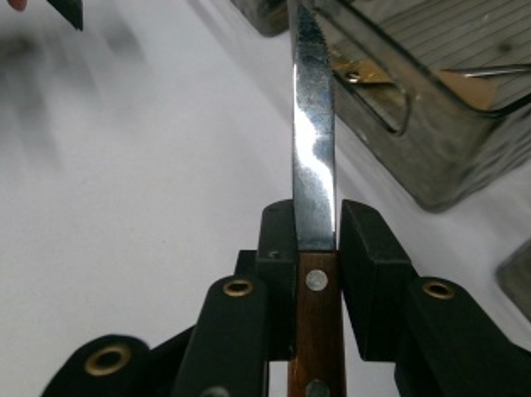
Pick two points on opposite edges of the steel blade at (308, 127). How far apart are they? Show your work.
Actual size ≈ 1.1 cm
Endpoints: (294, 127), (331, 127)
Size in the image = 331 - 294 = 37 px
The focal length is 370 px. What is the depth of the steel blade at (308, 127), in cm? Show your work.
Depth = focal length · actual size / size in the image = 370 · 1.1 / 37 = 11.0 cm
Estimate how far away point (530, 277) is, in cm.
15.1
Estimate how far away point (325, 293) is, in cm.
8.3
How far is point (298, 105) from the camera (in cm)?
11.2
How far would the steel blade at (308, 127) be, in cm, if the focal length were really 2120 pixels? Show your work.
Depth = focal length · actual size / size in the image = 2120 · 1.1 / 37 = 63.0 cm
